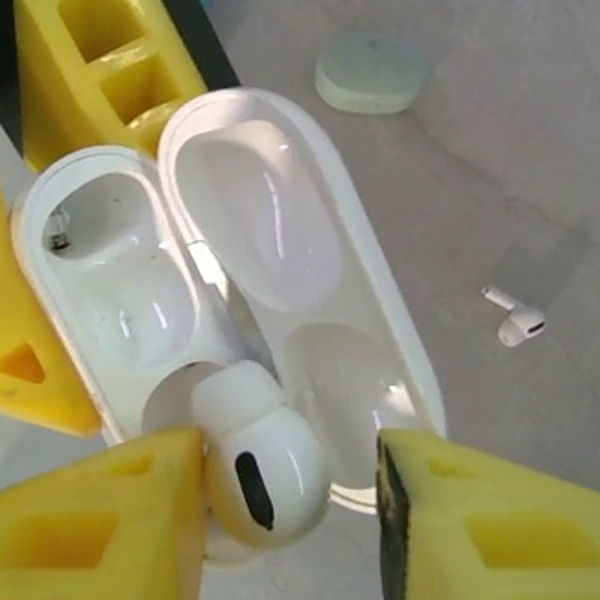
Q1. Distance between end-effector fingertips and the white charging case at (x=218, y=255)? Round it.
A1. Something like 3 centimetres.

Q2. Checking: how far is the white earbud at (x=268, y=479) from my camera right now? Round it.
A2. The depth is 9 centimetres.

